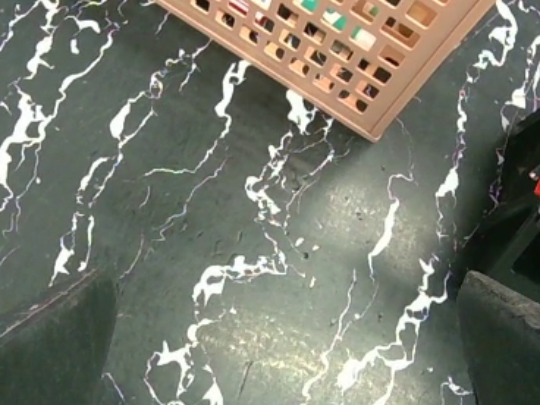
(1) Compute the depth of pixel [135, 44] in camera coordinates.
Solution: about 41.5 cm
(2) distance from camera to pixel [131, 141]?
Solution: about 39.0 cm
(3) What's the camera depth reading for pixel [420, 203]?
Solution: about 41.8 cm
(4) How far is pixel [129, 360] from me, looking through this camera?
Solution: about 34.4 cm
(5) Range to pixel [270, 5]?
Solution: about 36.9 cm
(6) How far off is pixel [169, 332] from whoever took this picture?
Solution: about 35.4 cm
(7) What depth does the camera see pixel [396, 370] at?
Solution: about 37.3 cm
